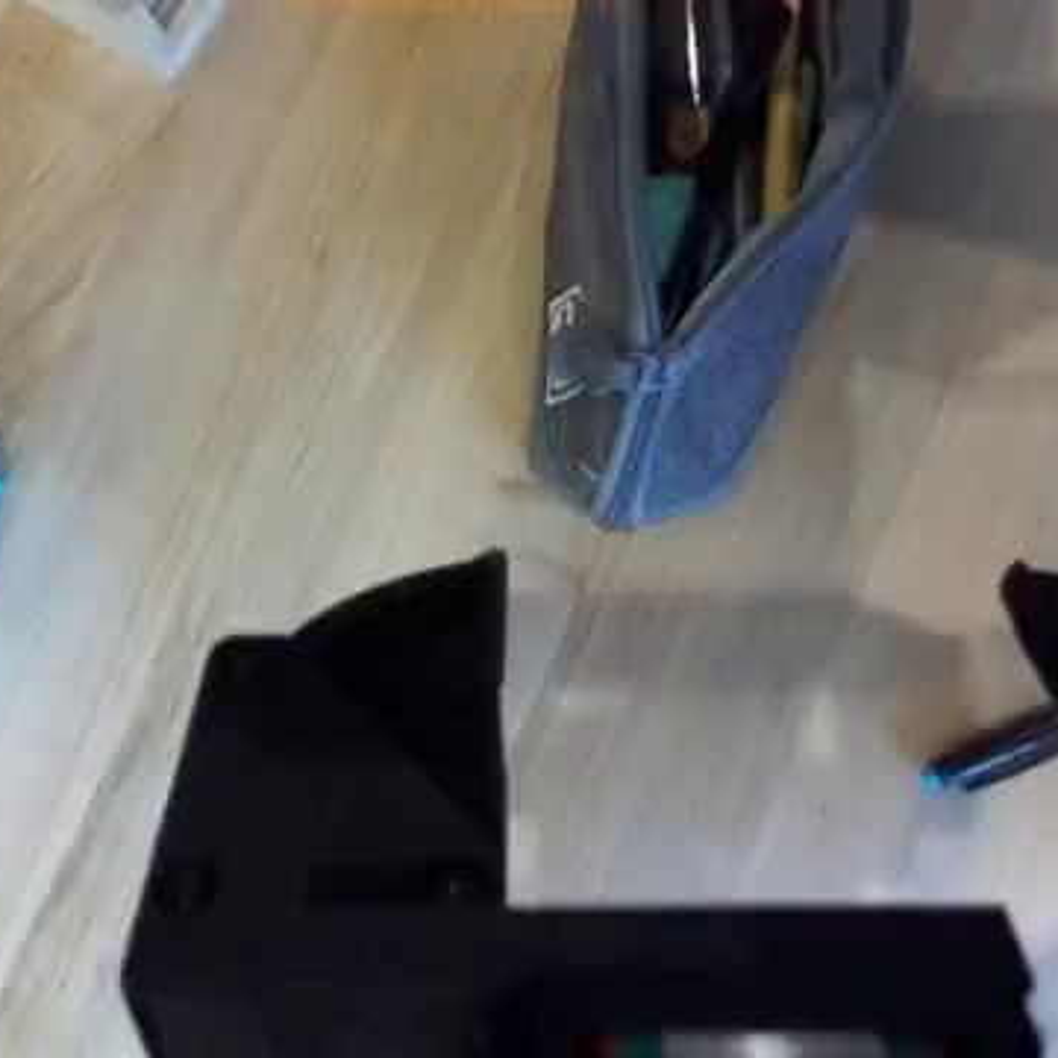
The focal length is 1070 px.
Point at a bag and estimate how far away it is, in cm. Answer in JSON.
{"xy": [712, 295], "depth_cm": 30.7}
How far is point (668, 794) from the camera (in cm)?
38.2
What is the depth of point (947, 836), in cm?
37.1
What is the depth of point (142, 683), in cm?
40.8
